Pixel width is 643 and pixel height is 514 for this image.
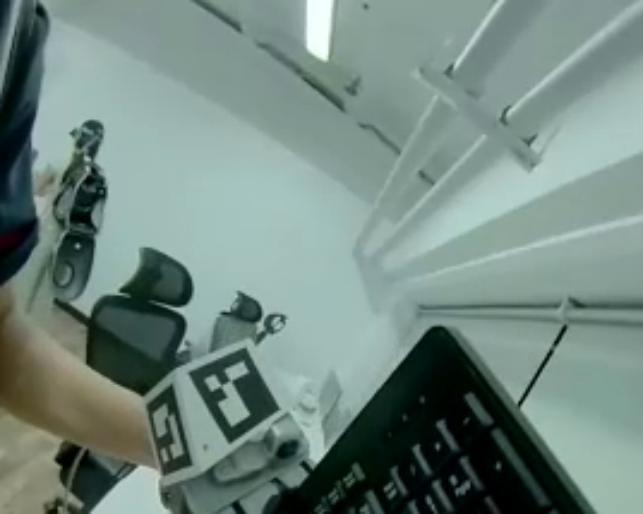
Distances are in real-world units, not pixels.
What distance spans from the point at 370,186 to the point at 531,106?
2.209 metres

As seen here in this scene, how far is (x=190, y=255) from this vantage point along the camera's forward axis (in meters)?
2.877

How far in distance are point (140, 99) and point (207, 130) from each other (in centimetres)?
67.9

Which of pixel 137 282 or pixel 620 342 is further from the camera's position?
pixel 137 282

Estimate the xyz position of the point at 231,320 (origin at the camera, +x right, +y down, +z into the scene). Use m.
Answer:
(-0.653, 0.434, 2.642)

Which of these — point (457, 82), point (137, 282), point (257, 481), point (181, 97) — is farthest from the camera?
point (181, 97)

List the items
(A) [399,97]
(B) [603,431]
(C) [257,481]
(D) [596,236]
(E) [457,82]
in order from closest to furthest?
(C) [257,481] → (B) [603,431] → (D) [596,236] → (E) [457,82] → (A) [399,97]

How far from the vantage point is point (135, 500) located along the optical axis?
2.213 feet

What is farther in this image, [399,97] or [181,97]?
[181,97]

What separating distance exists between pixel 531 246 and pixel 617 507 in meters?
0.839

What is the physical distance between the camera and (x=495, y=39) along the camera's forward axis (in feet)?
2.552

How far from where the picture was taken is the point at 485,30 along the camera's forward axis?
2.526ft

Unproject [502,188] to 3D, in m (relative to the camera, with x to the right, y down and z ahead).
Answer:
(0.562, -0.244, 1.095)

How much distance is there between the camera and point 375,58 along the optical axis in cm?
224.4

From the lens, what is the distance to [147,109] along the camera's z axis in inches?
120.18

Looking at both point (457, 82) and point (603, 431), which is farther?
point (457, 82)

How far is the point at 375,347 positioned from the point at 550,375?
1.646m

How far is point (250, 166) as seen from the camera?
118.57 inches

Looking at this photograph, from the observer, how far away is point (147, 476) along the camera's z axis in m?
0.756

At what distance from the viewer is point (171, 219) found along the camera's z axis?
9.565 ft

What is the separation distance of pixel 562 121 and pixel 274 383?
933mm

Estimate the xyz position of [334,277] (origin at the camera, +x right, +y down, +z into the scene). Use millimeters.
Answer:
(99, 155, 2889)

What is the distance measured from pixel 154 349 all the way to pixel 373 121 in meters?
2.258
